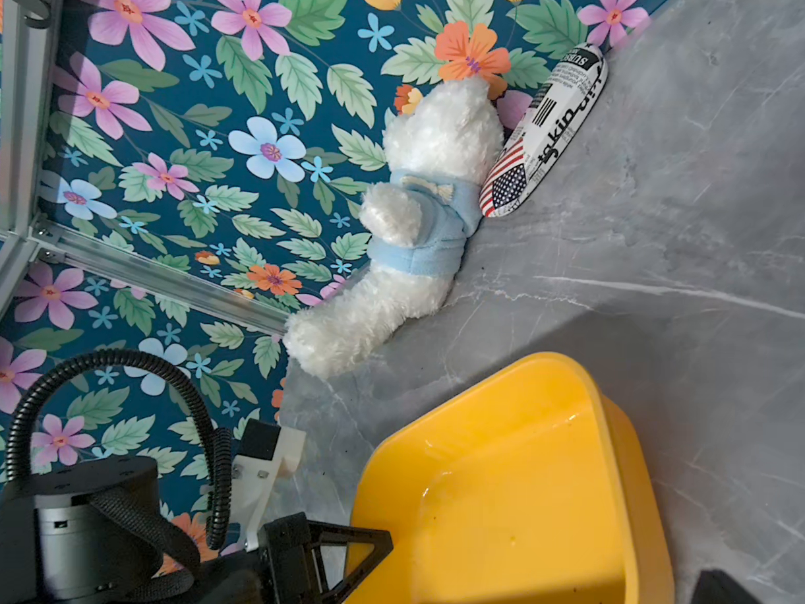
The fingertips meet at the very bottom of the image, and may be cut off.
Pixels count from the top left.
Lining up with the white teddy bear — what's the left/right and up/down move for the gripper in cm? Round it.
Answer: left 4 cm and up 1 cm
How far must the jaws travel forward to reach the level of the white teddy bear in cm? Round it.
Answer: 33 cm
